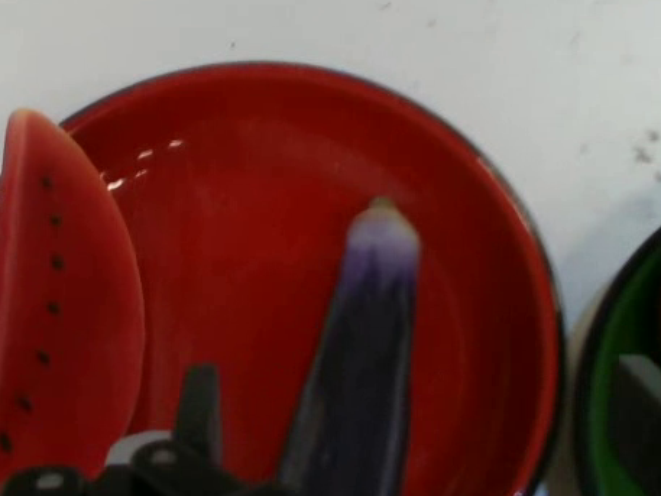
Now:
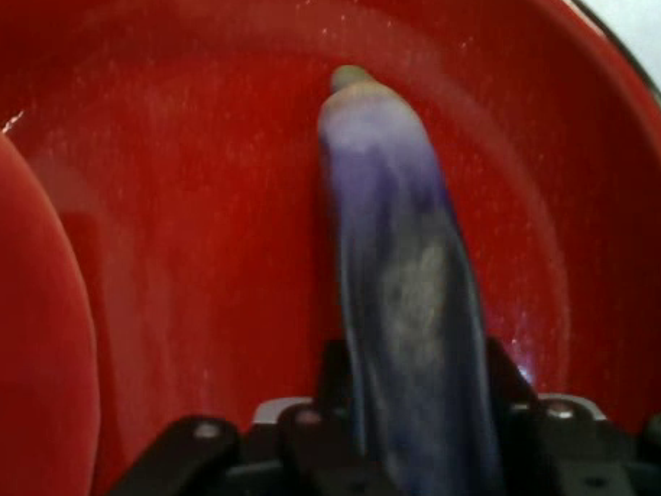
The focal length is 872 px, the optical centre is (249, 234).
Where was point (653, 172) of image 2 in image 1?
[521, 290]
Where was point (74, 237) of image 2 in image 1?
[138, 273]
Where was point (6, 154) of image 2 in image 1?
[109, 205]
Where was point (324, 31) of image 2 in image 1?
[334, 166]
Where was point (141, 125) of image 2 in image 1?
[199, 206]
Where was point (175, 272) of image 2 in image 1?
[203, 308]
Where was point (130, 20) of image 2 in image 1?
[206, 136]
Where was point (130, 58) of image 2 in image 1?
[201, 161]
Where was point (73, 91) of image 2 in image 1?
[157, 176]
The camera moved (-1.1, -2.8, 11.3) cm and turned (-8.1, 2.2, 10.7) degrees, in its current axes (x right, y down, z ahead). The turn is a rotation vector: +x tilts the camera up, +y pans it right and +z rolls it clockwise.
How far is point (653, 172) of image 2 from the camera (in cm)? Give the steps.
In image 1: (521, 290)
Lens distortion: small
With the camera's turn undone = (521, 290) rotated by (8.1, -2.2, -10.7) degrees = (480, 119)
Parallax in x = 480 - 653 = -173 px
Pixels from centre = 480 - 249 = 231 px
Depth = (focal length × move right - pixels from centre × move ahead) / parallax = (872 × (-1.1) - 231 × 11.3) / (-173) = (-959.2 - 2610.3) / (-173) = -3569.5 / (-173) = 20.6 cm
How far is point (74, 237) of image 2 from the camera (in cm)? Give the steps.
In image 1: (138, 273)
Lens distortion: small
With the camera's turn undone = (138, 273) rotated by (8.1, -2.2, -10.7) degrees = (101, 173)
Parallax in y = 173 - 237 = -64 px
Pixels from centre = 173 - 234 = -61 px
Depth = (focal length × move down - pixels from centre × move ahead) / parallax = (872 × (-2.8) - (-61) × 11.3) / (-64) = (-2441.6 - (-689.3)) / (-64) = -1752.3 / (-64) = 27.4 cm
